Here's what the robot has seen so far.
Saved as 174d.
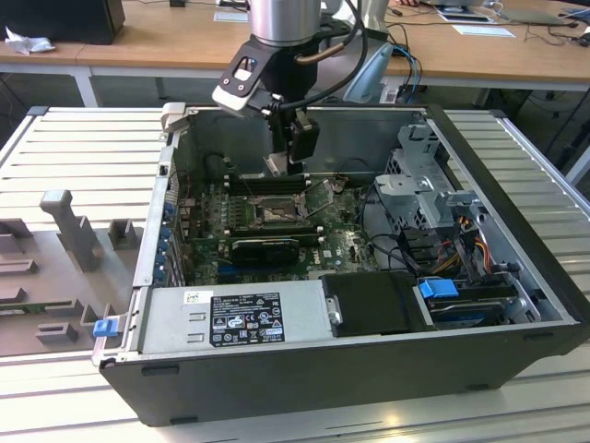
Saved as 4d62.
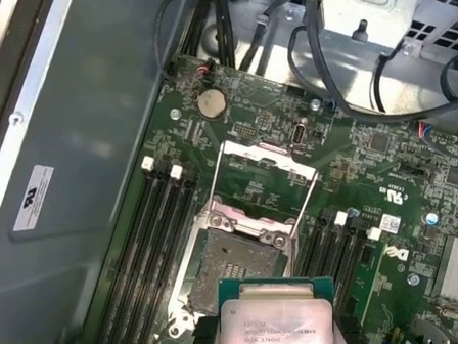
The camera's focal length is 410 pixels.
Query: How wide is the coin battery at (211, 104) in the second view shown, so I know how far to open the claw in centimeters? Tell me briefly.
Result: Around 2.1 centimeters, I'd say.
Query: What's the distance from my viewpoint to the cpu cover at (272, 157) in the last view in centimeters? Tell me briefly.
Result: Close to 24.1 centimeters.
